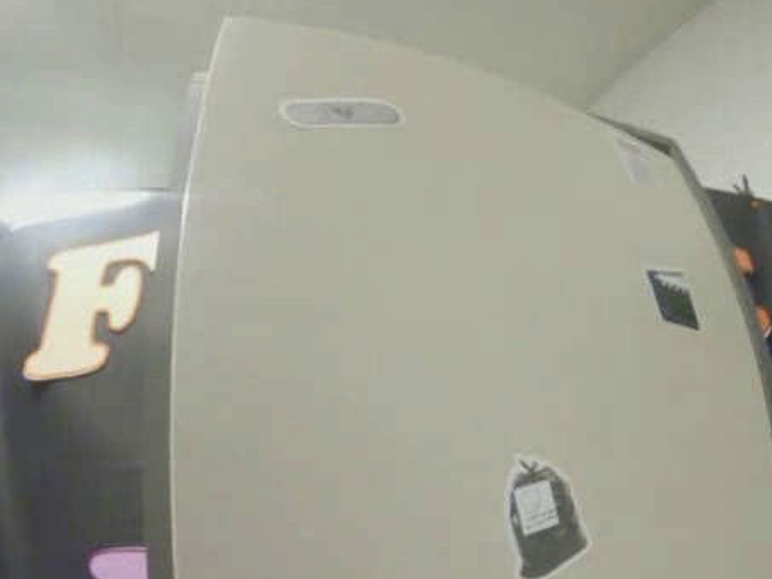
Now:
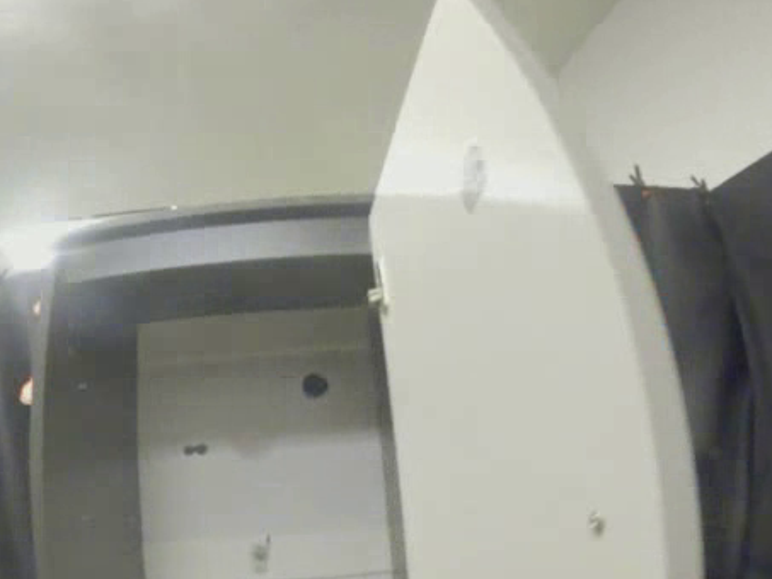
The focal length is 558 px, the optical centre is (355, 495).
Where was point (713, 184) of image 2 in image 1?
out of view
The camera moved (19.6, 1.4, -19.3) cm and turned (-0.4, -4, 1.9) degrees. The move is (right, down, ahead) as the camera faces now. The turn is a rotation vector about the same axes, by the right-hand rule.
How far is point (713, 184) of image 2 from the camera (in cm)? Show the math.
Match in image 1: out of view, so can't triangulate
Depth ≈ 79.0 cm
